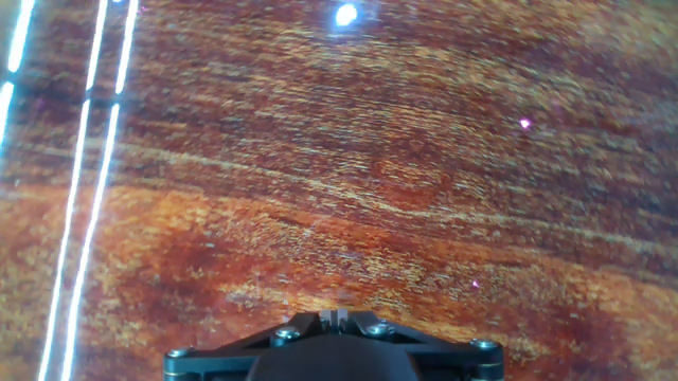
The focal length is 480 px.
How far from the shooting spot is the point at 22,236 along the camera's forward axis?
0.875ft

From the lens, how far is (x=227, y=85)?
0.269 m

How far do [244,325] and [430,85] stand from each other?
17.1cm

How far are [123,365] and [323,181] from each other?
5.95 inches

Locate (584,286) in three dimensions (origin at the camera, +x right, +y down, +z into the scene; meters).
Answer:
(0.136, 0.056, 0.271)

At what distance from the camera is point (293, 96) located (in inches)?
10.62

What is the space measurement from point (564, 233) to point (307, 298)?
149 mm

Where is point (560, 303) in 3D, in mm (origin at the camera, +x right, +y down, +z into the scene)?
(123, 66, 270)

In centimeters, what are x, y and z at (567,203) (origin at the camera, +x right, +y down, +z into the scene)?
(12.7, 1.0, 27.1)

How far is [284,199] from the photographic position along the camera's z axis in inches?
10.61

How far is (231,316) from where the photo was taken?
0.268m

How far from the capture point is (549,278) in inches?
10.65

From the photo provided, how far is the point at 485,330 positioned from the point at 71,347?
23.1 cm

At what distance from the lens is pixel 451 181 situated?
27.0 cm

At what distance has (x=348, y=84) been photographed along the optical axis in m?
0.270

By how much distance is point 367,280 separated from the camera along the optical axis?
270 mm

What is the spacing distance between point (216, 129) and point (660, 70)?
0.830 ft

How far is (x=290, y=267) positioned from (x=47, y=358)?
0.144 meters
